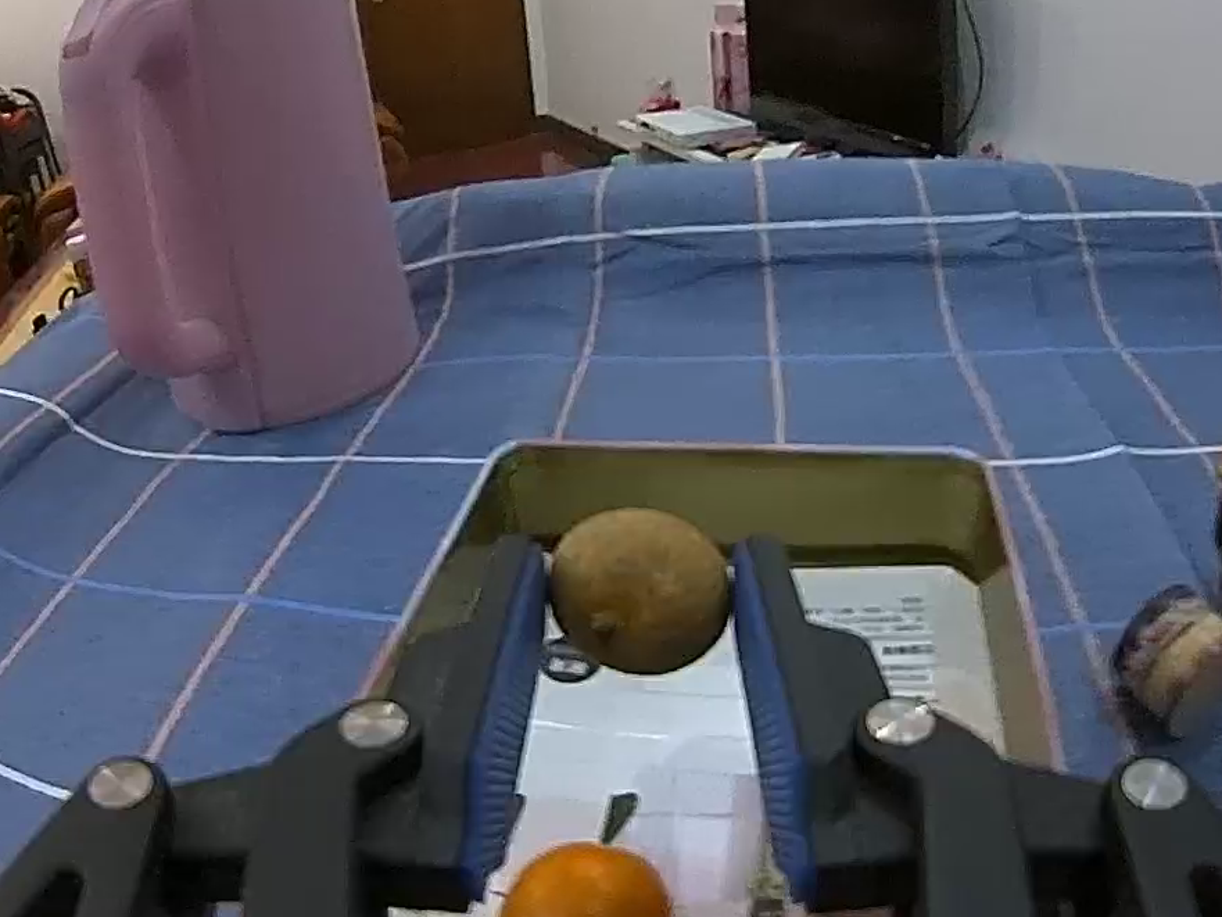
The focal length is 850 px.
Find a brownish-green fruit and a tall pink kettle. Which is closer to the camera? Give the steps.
Brownish-green fruit: pixel (641, 587), depth ~ 11.6 cm
Tall pink kettle: pixel (225, 149), depth ~ 32.2 cm
Depths: 11.6 < 32.2
Closer to the camera: brownish-green fruit
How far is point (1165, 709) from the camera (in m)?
0.176
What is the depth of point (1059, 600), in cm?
23.7
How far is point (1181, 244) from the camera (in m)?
0.407
